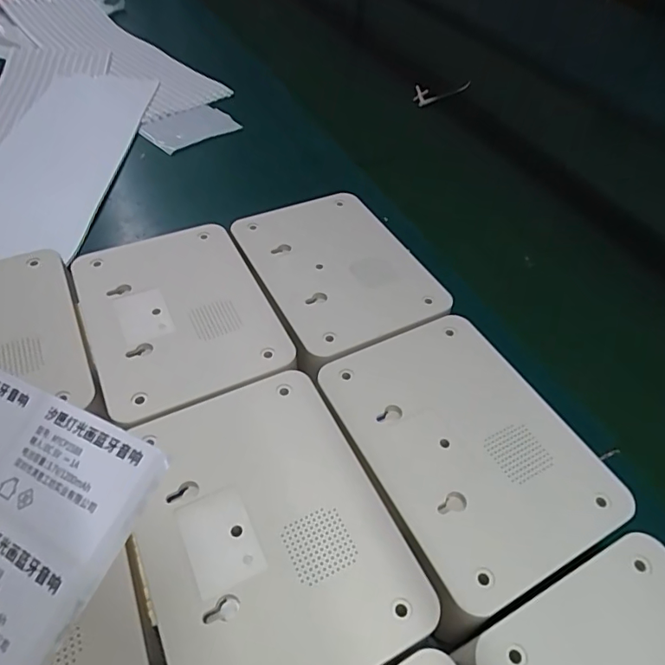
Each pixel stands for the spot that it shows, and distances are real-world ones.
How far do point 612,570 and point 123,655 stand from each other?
0.200 metres

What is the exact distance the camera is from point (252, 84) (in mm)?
690

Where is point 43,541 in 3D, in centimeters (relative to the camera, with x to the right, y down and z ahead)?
(-6.7, 4.8, 11.4)

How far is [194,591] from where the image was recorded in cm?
19.7

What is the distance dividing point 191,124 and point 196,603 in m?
0.496

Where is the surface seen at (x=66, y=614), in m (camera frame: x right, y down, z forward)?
(-0.057, 0.060, 0.105)

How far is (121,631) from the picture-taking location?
18.5cm

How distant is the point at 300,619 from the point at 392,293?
0.614 feet

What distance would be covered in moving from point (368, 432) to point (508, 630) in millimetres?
100

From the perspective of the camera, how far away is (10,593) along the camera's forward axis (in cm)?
11.0

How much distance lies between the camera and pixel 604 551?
21.5 centimetres

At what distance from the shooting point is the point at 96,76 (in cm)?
59.4

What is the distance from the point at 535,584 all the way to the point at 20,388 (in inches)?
8.08

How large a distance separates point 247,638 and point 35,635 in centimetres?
10.6

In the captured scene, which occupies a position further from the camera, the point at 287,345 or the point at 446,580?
the point at 287,345

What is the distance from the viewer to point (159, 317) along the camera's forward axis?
11.46 inches

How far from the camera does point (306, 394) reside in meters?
0.260

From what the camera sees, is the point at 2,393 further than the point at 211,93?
No

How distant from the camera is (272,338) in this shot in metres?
0.282

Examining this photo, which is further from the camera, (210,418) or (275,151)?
(275,151)

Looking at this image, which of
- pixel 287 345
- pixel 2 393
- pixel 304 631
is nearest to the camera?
pixel 2 393

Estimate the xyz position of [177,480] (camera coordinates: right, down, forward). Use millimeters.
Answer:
(-71, 68, 226)

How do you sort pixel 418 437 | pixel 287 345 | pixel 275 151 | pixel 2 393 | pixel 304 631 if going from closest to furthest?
pixel 2 393 → pixel 304 631 → pixel 418 437 → pixel 287 345 → pixel 275 151
